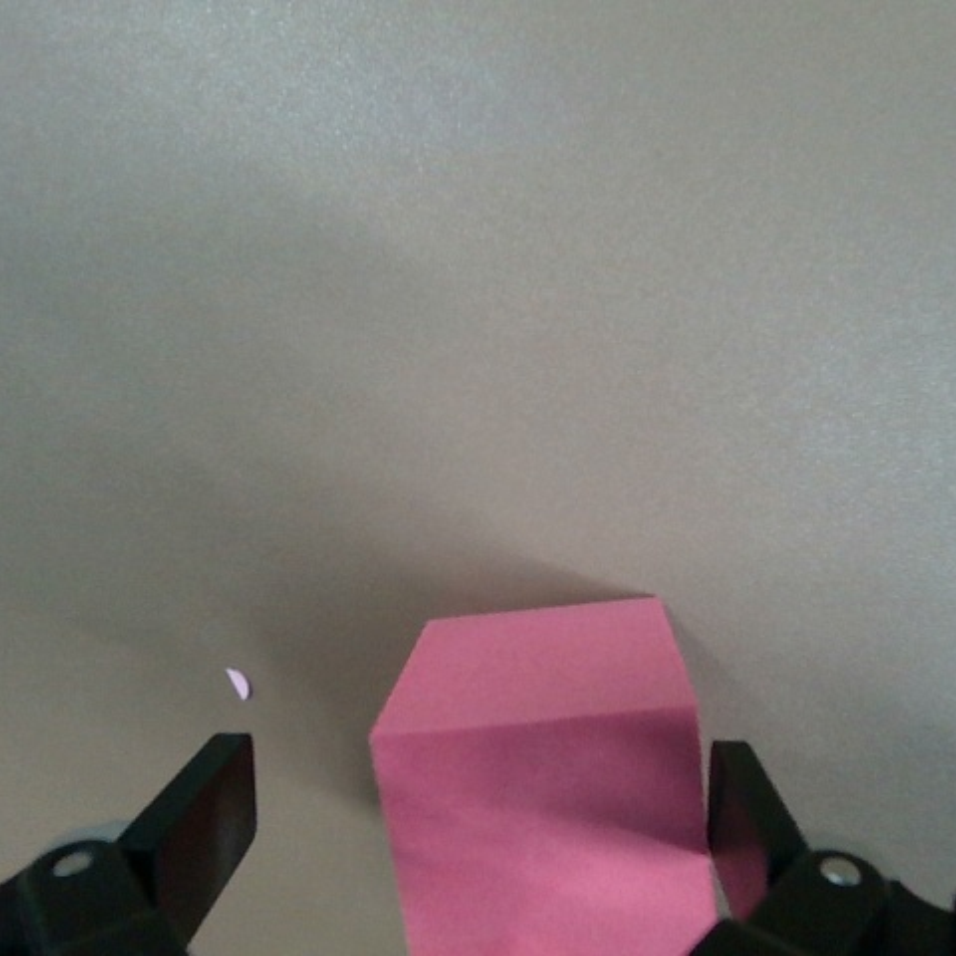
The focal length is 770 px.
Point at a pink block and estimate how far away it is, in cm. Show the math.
Pixel: (536, 757)
Opposite edges: (383, 803), (700, 773)
Size in pixels = sqrt((700 - 383)^2 + (803 - 773)^2) = 318 px
Physical size: about 5.6 cm
Depth = focal length * physical size / size in pixels = 770 * 5.6 / 318 = 13.6 cm
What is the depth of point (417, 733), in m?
0.134
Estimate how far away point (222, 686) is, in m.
0.200
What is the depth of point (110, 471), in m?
0.191
